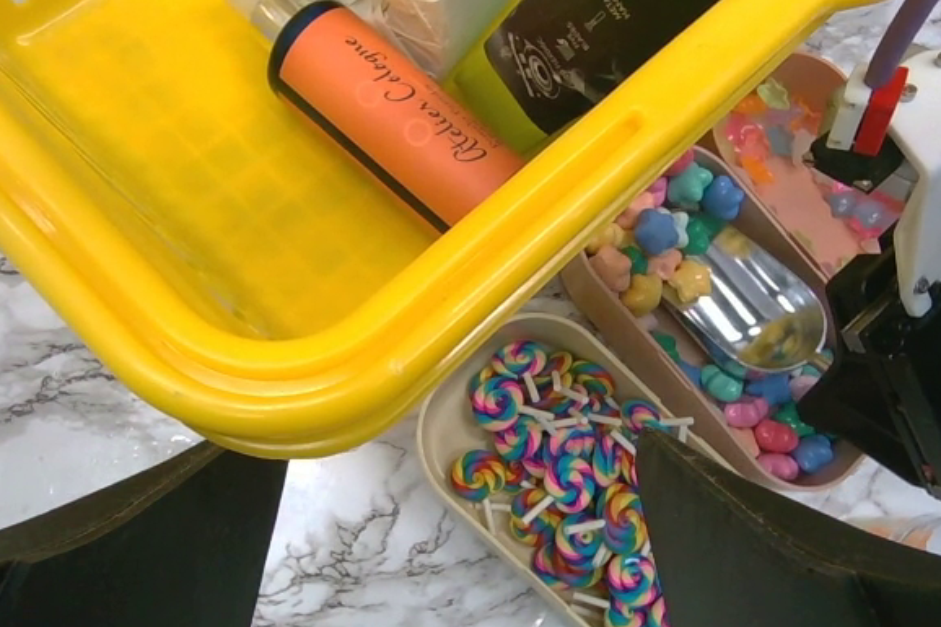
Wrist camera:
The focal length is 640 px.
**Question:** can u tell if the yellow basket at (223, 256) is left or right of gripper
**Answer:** It's left for the yellow basket at (223, 256).

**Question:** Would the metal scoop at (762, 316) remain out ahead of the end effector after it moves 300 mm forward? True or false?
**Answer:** false

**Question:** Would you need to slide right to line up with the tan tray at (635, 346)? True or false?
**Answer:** true

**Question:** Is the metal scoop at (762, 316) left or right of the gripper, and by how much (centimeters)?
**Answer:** Just about 14.9 cm right.

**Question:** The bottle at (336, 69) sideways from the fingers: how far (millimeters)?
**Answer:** Best guess: 60 mm left.

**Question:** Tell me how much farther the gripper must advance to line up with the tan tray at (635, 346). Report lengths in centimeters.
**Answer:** Estimated 12.3 cm.

